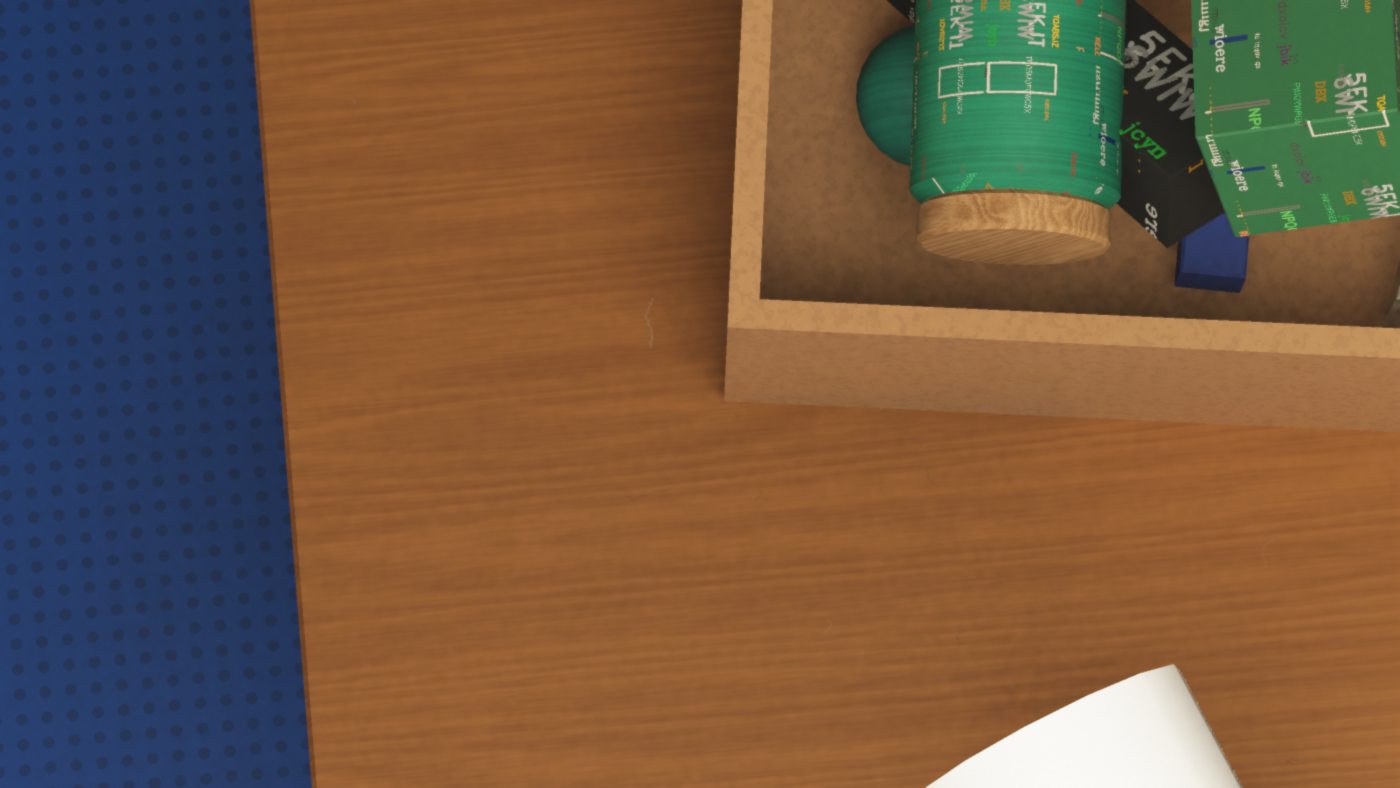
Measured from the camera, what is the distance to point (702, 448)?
6.825ft

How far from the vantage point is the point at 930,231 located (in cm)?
196.2

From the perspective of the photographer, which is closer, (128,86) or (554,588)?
(554,588)

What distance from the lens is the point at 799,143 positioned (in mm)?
2105

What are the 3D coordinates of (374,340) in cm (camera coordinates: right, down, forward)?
(-12.7, -2.1, 208.9)

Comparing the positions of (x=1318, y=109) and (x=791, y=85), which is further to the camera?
(x=791, y=85)

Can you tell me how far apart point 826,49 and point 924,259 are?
94 mm

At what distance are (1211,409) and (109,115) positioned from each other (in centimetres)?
89.6

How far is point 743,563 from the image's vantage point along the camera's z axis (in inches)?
81.49

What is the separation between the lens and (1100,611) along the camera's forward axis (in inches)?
81.36

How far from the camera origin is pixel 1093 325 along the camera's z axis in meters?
1.969

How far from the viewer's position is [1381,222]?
210.0 cm

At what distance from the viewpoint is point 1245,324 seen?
6.461ft

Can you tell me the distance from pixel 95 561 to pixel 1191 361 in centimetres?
89.8

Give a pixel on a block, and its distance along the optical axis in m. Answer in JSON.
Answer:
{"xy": [1212, 258], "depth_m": 2.069}

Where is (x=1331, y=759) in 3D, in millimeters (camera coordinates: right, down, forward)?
(243, 141, 2054)

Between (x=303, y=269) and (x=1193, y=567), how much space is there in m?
0.367

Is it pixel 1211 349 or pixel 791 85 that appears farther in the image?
pixel 791 85
